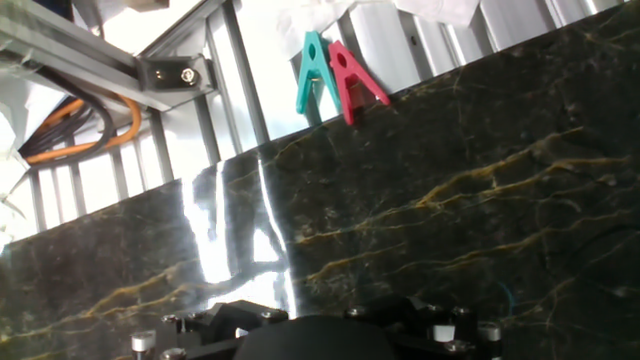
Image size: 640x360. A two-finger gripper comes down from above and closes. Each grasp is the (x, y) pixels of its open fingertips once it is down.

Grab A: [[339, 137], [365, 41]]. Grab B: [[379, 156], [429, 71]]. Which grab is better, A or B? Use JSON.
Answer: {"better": "A", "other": "misses"}

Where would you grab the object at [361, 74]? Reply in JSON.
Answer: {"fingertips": [[287, 125], [377, 58]]}

